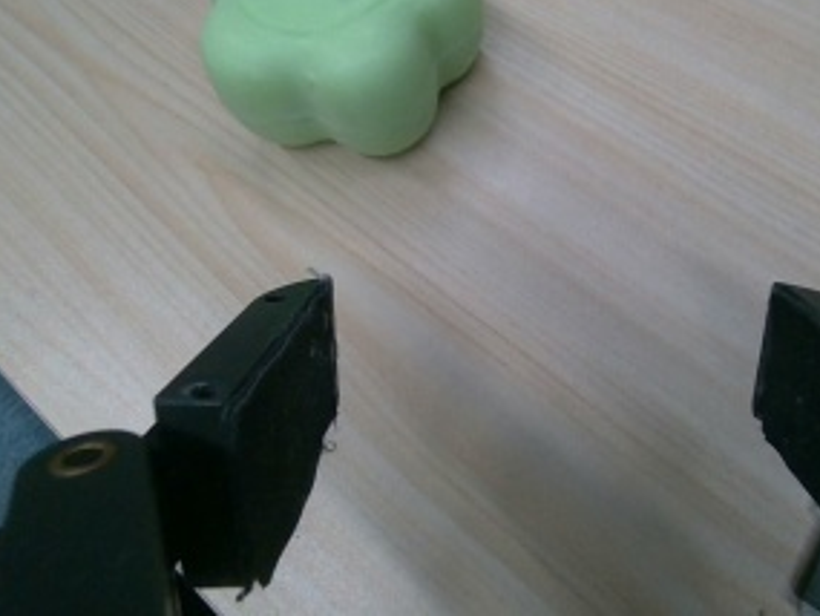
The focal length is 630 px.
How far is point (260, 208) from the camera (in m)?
0.158
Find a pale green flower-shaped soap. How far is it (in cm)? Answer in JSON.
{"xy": [343, 18], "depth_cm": 13.1}
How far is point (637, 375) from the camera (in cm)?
13.4
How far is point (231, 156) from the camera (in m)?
0.164
